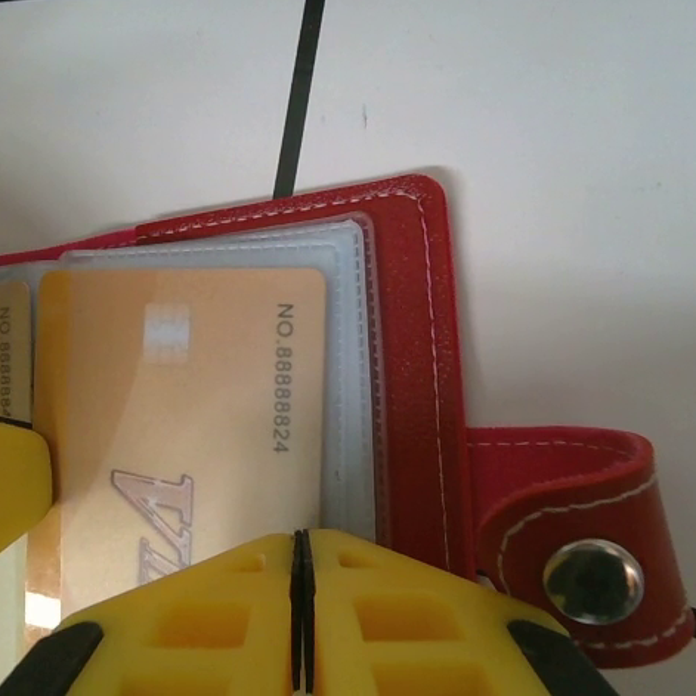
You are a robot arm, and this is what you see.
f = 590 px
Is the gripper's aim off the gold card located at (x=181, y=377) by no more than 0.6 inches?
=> No
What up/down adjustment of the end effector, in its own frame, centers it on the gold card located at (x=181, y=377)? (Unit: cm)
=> It's 2.3 centimetres up in the gripper's frame.
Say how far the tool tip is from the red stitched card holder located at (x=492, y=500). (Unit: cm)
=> 3.1 centimetres.
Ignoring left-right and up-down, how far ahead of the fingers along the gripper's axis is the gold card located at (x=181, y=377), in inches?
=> Something like 0.8 inches.
